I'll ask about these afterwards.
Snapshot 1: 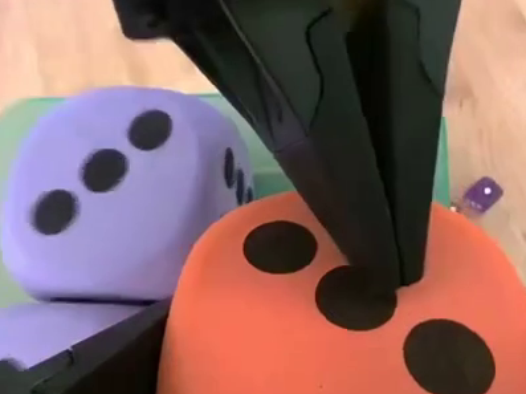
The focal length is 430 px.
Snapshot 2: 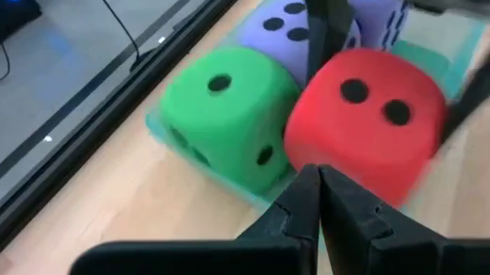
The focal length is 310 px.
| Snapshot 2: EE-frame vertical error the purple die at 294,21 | Up 2 inches. |
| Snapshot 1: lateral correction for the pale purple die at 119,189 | Left 3 inches. |
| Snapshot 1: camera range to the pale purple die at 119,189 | 6 inches. |
